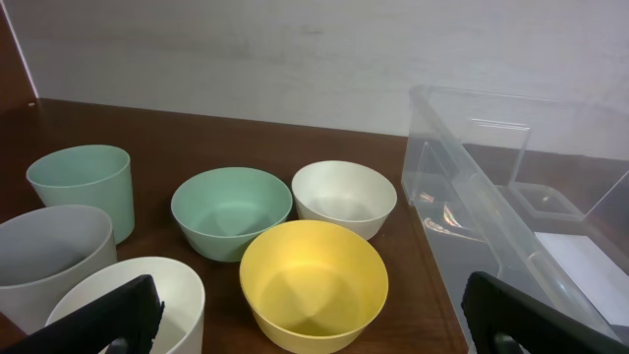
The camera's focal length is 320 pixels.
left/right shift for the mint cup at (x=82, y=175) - 23 centimeters to the left.
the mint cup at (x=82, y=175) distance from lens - 31 centimeters.
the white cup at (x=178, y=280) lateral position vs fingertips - 9 centimeters to the left.
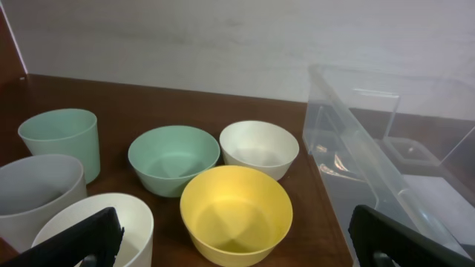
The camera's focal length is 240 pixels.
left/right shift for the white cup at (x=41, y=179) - 20 centimeters to the left.
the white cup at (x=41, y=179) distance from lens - 24 centimeters.
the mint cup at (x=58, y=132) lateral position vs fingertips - 24 centimeters to the left.
